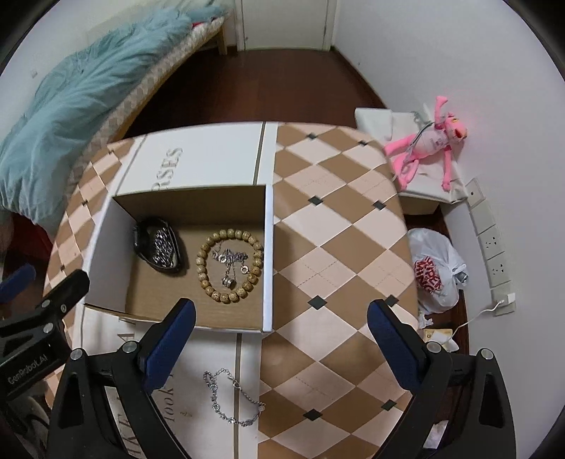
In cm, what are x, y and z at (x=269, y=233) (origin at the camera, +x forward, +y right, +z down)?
(16.2, -0.8, -0.5)

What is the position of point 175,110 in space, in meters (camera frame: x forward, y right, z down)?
(1.065, -0.656, -0.805)

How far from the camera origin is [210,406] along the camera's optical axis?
164 mm

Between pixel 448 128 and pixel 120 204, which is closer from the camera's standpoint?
pixel 120 204

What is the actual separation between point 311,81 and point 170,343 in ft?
5.36

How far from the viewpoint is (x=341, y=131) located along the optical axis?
316 mm

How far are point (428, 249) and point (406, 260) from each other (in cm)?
46.0

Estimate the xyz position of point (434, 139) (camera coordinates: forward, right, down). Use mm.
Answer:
(543, 521, -339)

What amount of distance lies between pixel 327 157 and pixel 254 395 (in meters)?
0.31

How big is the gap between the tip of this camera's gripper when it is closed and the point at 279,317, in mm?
86

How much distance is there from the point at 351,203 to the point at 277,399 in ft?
0.78

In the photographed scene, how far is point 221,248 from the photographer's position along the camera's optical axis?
0.23 m

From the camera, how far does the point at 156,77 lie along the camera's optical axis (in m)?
0.53

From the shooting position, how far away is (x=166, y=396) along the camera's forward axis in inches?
6.46

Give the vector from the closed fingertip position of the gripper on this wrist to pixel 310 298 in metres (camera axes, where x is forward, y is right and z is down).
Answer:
(0.084, 0.029, 0.022)

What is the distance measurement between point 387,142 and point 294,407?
811 millimetres

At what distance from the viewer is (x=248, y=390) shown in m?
0.17

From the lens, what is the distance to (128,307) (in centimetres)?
20.1

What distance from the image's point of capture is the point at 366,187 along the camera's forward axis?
0.27 meters

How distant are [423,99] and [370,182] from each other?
808mm

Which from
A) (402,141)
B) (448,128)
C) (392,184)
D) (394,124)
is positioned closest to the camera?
(392,184)

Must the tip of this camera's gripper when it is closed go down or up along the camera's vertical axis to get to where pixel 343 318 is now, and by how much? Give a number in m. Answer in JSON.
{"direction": "down", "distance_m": 0.043}

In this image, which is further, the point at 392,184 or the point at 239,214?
the point at 392,184

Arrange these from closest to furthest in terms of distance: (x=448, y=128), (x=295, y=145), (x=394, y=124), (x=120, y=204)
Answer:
1. (x=120, y=204)
2. (x=295, y=145)
3. (x=448, y=128)
4. (x=394, y=124)

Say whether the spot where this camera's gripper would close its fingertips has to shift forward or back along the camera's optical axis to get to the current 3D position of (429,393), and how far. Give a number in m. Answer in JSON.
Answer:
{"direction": "back", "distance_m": 0.088}

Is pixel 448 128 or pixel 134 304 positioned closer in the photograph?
pixel 134 304

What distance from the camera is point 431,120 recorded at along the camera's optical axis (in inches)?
22.93
